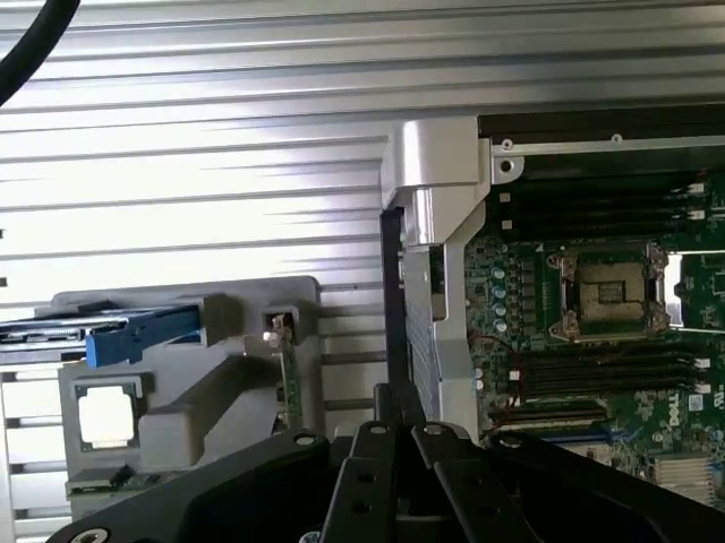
Pixel [484, 403] to pixel [94, 259], how far, in centimeters?
roughly 34.2 centimeters
Find out if pixel [716, 351] is farther than 82 centimeters from the camera
no
What's the distance from my viewpoint to pixel [484, 403], in centimeters?
roughly 35.7 centimeters
the depth at pixel [696, 303], in centimeters?
roughly 35.3 centimeters
I'd like the distance from the camera to pixel [94, 259]. [centimeters]
roughly 36.9 centimeters
Give me the range from the camera to pixel [231, 312]. [centimeters]
roughly 36.6 centimeters
How far is pixel [43, 114] from where the picture was taken, in centimeters?
roughly 36.3 centimeters
